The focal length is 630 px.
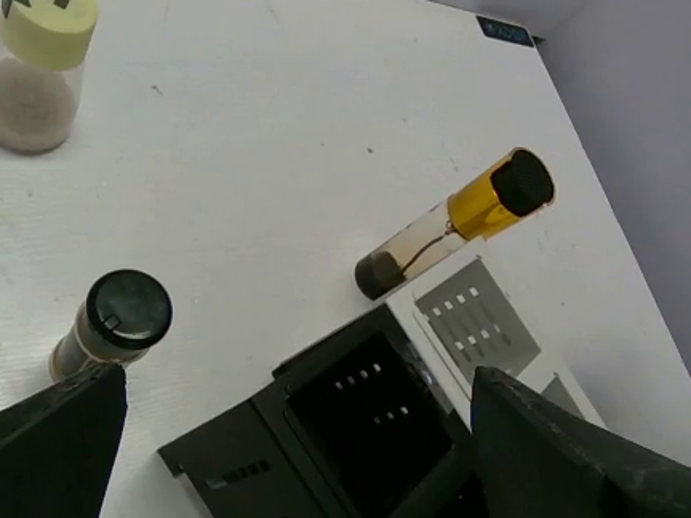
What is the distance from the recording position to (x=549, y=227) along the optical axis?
72.7 centimetres

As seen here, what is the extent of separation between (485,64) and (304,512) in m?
0.653

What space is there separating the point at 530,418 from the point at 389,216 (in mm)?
480

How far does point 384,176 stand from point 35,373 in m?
0.359

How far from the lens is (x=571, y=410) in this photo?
1.343 ft

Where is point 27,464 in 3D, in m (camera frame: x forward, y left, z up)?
(0.096, 0.051, -0.033)

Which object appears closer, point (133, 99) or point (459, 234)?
point (459, 234)

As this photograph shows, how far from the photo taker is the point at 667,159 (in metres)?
0.840

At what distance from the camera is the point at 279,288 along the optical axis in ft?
1.563

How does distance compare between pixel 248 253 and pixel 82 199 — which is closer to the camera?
pixel 82 199

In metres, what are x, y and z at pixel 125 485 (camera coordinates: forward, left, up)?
(0.354, 0.129, -0.133)

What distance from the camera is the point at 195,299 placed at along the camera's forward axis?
0.432 metres

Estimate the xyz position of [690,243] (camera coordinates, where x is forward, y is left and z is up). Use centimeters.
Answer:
(82.2, -44.1, 1.8)

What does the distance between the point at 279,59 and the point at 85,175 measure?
23.4 cm

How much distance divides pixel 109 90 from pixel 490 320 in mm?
320

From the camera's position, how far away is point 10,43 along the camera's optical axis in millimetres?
342

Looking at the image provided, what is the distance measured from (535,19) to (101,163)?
69.9 centimetres

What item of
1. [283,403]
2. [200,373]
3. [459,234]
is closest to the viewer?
[283,403]

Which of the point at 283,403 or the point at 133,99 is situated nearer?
the point at 283,403

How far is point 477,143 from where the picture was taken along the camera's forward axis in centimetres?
71.4

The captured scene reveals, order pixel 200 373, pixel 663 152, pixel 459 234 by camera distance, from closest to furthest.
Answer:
1. pixel 200 373
2. pixel 459 234
3. pixel 663 152

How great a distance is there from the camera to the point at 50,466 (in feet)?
0.342

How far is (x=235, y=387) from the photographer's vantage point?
42.1 centimetres
